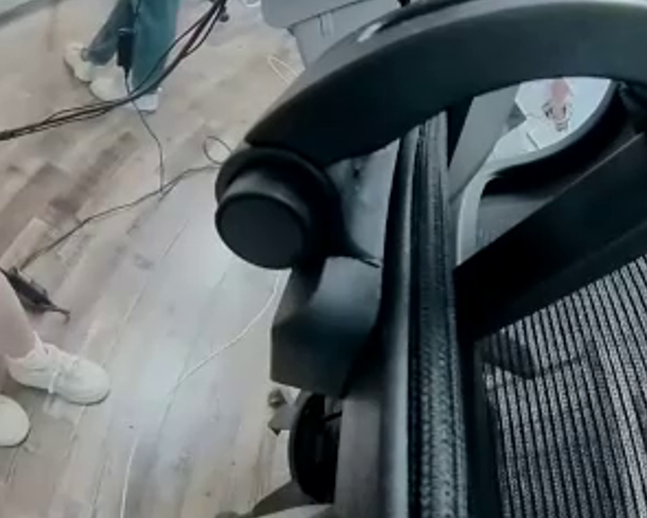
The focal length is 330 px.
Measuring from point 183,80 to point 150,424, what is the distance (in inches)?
59.89

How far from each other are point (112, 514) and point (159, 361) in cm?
41.1

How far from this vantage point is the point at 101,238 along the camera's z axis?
3.201ft

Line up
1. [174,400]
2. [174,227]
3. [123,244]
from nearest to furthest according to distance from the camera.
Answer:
[174,400] < [123,244] < [174,227]

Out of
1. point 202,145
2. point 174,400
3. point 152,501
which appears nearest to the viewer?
point 152,501

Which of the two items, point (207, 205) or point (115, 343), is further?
point (207, 205)

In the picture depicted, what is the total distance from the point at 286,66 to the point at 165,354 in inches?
80.13

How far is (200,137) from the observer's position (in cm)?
142.9

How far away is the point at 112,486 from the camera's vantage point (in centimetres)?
62.7

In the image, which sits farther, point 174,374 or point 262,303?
point 262,303

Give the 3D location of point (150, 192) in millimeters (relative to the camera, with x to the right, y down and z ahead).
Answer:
(-598, -248, 1155)

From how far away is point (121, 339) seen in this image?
848 mm

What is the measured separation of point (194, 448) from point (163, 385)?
0.190 meters

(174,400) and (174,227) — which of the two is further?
(174,227)

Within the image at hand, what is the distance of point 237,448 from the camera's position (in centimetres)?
83.3

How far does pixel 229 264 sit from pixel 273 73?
4.816 ft

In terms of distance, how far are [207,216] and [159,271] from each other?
11.56 inches

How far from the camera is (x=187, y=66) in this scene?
1650mm

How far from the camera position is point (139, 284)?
96.3cm

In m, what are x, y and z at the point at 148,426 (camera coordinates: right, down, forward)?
(-0.471, 0.400, 0.755)

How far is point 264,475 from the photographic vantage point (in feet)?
2.688

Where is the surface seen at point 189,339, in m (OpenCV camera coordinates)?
(-0.399, 0.219, 0.951)

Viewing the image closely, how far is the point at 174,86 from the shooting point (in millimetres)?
1518
